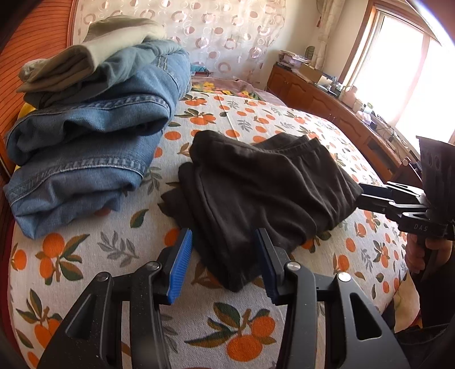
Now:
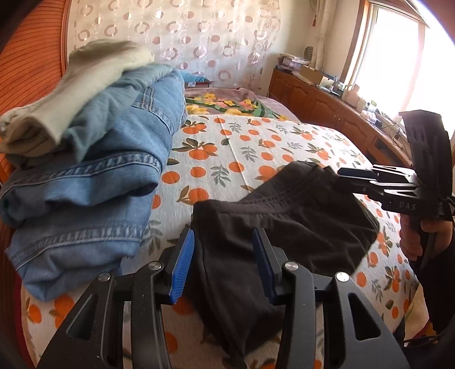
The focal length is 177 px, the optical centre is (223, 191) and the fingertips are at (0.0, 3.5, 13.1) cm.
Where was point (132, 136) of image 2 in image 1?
[150, 83]
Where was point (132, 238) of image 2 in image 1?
[135, 170]
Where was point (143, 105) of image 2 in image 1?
[159, 66]
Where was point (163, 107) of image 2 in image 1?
[175, 72]
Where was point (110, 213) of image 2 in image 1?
[119, 147]
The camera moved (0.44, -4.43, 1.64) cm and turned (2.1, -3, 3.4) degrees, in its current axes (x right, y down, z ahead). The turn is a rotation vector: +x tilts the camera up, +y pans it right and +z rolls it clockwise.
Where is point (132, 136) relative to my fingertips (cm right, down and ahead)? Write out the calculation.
Same point in image 1: (150, 83)
Lens distortion: too large to triangulate
Estimated depth ~ 11.1 cm
Right of the camera ~ -6.6 cm
Down from the camera ~ -4.0 cm
Offset = (right, down, depth) - fingertips = (-6.6, -4.0, 11.1) - (0.0, 3.5, 13.1) = (-6.6, -7.5, -2.0) cm
Between the fingers? no
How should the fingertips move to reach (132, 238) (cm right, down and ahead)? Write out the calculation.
Same point in image 1: (135, 170)
Lens distortion: too large to triangulate
Estimated depth ~ 11.9 cm
Right of the camera ~ -7.0 cm
Down from the camera ~ 3.6 cm
Offset = (right, down, depth) - fingertips = (-7.0, 3.6, 11.9) - (0.0, 3.5, 13.1) = (-7.0, 0.1, -1.2) cm
Between the fingers? no
